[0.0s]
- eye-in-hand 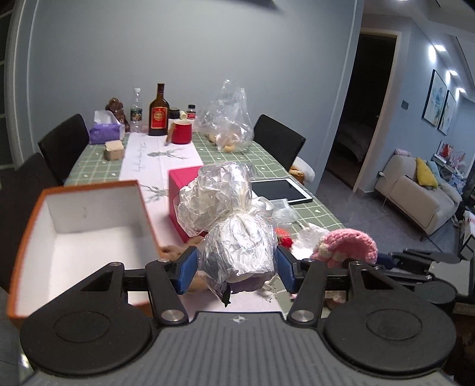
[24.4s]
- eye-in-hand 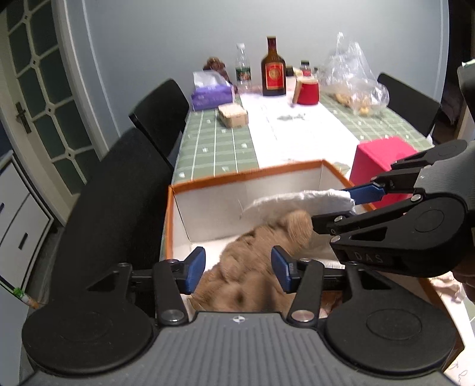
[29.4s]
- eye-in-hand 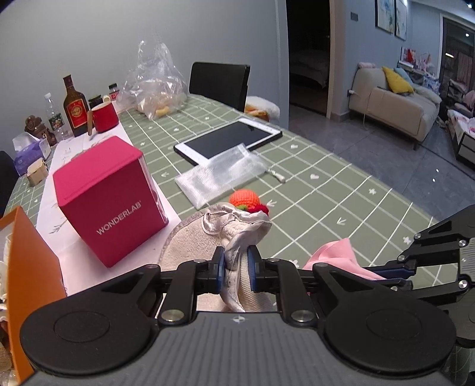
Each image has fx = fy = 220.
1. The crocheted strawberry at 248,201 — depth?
Roughly 0.284 metres.
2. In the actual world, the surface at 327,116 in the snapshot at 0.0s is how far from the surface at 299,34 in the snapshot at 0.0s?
About 0.680 metres apart.
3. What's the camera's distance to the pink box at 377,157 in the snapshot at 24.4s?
0.280 metres from the camera.
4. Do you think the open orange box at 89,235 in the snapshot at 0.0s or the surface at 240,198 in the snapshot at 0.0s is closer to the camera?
That would be the surface at 240,198 in the snapshot at 0.0s.
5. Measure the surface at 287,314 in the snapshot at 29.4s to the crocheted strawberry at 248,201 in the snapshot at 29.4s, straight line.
Looks like 0.226 metres.
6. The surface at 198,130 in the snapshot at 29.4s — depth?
Roughly 0.549 metres from the viewpoint.
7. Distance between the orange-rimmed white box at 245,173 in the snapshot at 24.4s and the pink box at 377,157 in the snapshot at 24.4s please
Best guess: 0.201 metres.
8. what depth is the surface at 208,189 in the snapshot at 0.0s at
About 0.160 metres.
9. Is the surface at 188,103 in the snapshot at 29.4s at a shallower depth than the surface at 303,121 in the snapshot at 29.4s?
yes
